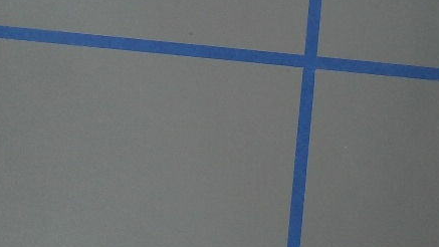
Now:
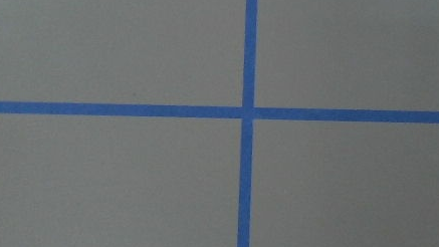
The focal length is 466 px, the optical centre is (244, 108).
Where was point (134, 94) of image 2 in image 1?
[191, 33]
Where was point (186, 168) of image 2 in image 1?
[241, 115]
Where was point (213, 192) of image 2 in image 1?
[268, 142]
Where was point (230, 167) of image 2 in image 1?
[288, 117]
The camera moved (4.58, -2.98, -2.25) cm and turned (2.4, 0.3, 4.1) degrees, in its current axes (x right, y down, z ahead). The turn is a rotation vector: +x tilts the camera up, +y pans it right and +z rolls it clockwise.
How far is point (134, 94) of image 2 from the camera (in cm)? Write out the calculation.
In image 1: (191, 33)
Lens distortion: small
With the camera's turn undone = (191, 33) rotated by (-2.4, -0.3, -4.1) degrees = (184, 57)
Shift in x = 184 − 134 = 50 px
Pixels from centre = 184 − 244 = -60 px
Depth = (focal length × move right − pixels from centre × move ahead) ÷ shift = (466 × 4.58 − (-60) × (-2.25)) ÷ 50 = (2134.28 − 135) ÷ 50 = 1999.28 ÷ 50 = 40.0 cm
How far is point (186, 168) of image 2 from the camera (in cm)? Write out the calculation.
In image 1: (241, 115)
Lens distortion: small
With the camera's turn undone = (241, 115) rotated by (-2.4, -0.3, -4.1) degrees = (240, 135)
Shift in x = 240 − 186 = 54 px
Pixels from centre = 240 − 244 = -4 px
Depth = (focal length × move right − pixels from centre × move ahead) ÷ shift = (466 × 4.58 − (-4) × (-2.25)) ÷ 54 = (2134.28 − 9) ÷ 54 = 2125.28 ÷ 54 = 39.4 cm
